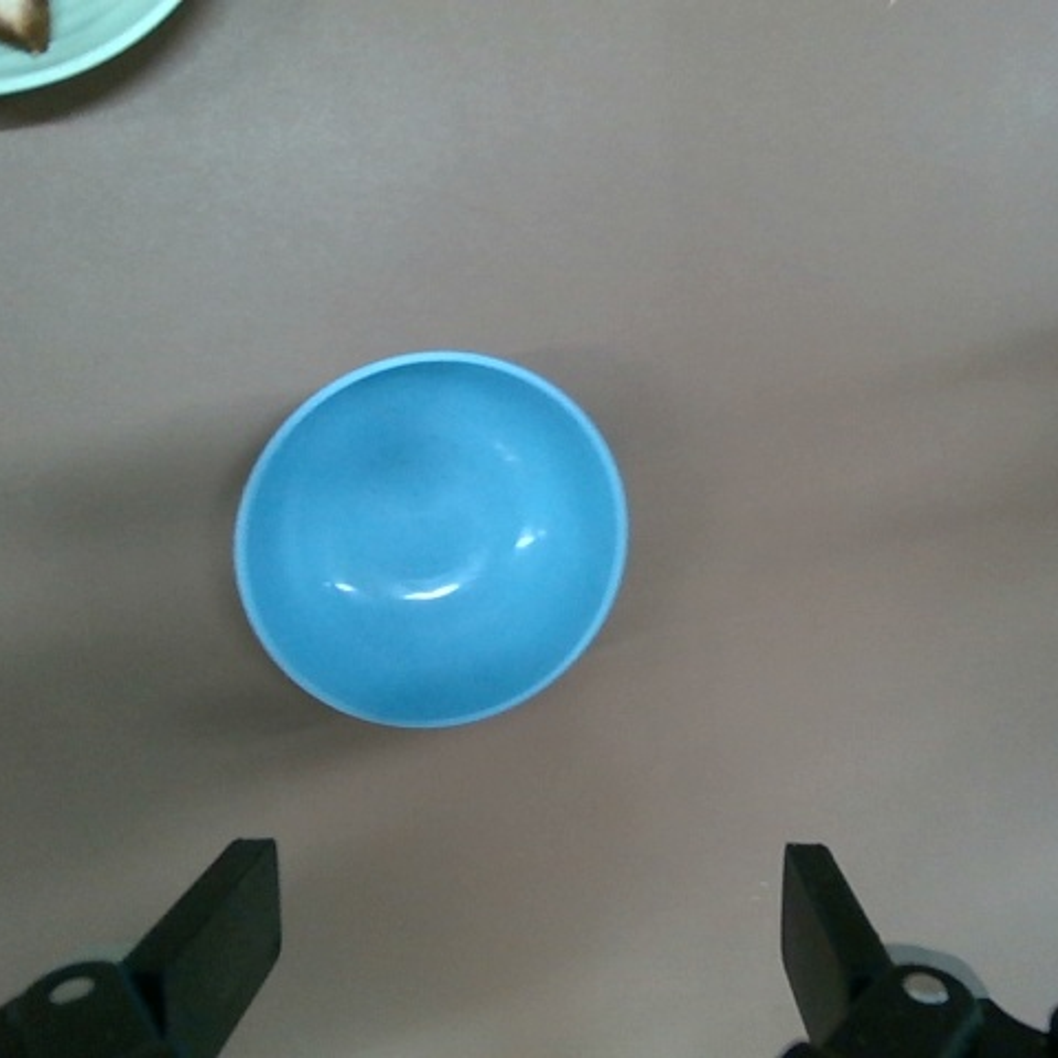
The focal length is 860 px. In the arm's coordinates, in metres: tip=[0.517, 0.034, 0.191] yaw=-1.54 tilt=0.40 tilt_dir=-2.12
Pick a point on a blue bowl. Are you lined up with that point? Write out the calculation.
Blue bowl: pixel (433, 527)
Where the gripper would land: (400, 561)
Error right in the image ≈ 0.014 m
Error up in the image ≈ 0.013 m
Image right, in the arm's axes = (cos(yaw), sin(yaw)) = (cos(-1.54), sin(-1.54)) = (0.031, -1.000)
Image up, in the arm's axes = (-sin(yaw), cos(yaw)) = (1.000, 0.031)
Move = error right × image right + error up × image up = 0.014 × (0.031, -1.000) + 0.013 × (1.000, 0.031) = (0.013, -0.014) m
Goal = tip + move = (0.517, 0.034) + (0.013, -0.014) = (0.530, 0.020) m
Distance to move = √(0.013² + (-0.014)²) = 0.019 m
Lined up (within 0.02 m)? 0.019 < 0.02, so yes
